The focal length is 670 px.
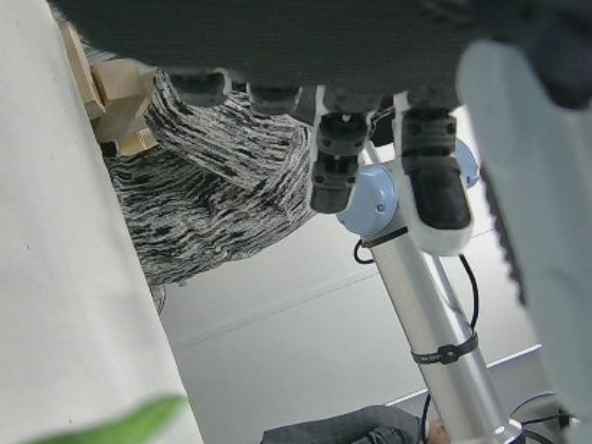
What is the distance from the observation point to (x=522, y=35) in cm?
7.4

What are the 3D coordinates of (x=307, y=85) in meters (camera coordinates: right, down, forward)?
(0.002, -0.020, 0.097)

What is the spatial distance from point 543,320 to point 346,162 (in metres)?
0.165

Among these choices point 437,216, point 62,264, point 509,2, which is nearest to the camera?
point 509,2

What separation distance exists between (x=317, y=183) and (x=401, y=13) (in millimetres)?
165

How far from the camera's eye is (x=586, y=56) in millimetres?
71

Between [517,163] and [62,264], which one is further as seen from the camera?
[62,264]

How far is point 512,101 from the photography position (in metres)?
0.075

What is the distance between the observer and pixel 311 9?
0.273ft

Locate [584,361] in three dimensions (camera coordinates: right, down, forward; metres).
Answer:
(0.030, 0.015, 0.070)

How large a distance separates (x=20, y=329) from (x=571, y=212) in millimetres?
625

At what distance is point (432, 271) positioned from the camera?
2.724ft

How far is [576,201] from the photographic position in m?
0.071

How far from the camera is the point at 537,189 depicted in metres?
0.073

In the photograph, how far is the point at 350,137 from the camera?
22.0cm

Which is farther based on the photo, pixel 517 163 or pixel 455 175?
pixel 455 175

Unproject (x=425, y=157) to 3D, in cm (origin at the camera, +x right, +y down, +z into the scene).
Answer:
(3.8, -1.9, 19.8)

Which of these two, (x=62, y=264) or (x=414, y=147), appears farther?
(x=62, y=264)

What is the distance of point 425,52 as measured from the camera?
3.53 inches

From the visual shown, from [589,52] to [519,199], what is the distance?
0.017m

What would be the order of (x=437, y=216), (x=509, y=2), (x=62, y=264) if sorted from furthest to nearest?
(x=62, y=264), (x=437, y=216), (x=509, y=2)

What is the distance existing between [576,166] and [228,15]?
45 millimetres

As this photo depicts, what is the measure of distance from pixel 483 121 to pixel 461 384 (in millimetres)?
797
